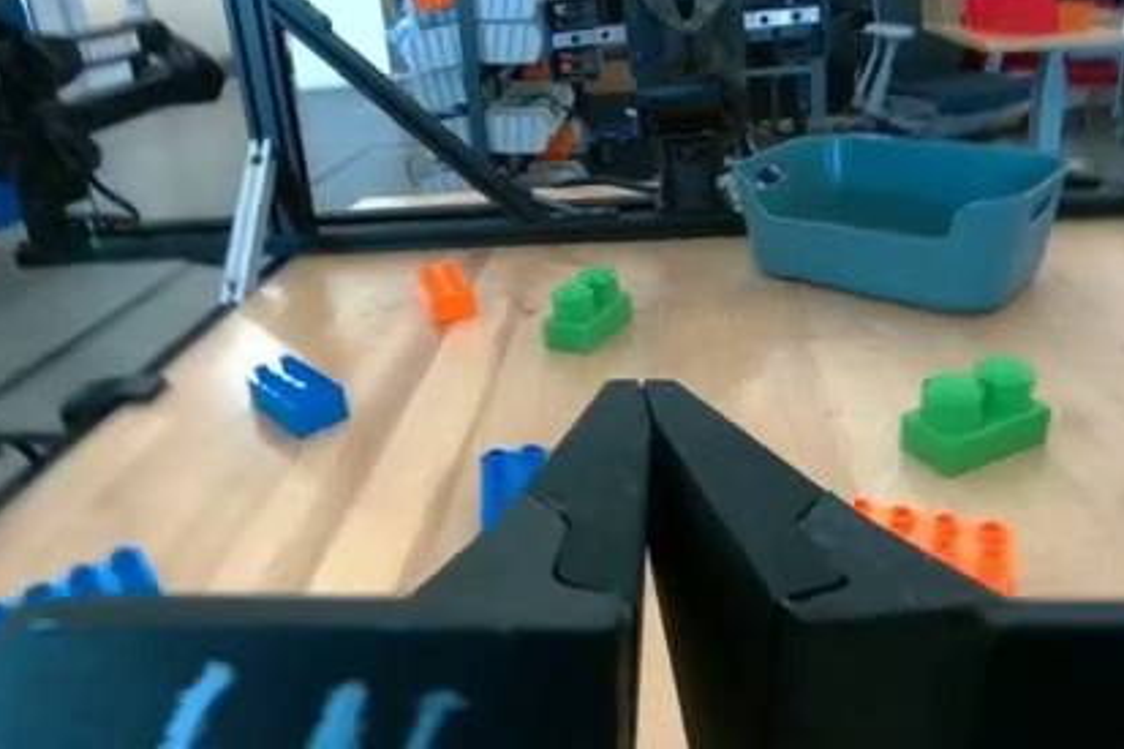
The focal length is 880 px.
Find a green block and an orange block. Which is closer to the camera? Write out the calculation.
Green block: at (975, 420), depth ≈ 39.4 cm
Orange block: at (981, 535), depth ≈ 32.4 cm
Depths: 32.4 < 39.4
Closer to the camera: orange block
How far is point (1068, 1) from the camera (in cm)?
241.0
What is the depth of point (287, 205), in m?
0.791
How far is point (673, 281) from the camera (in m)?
0.648
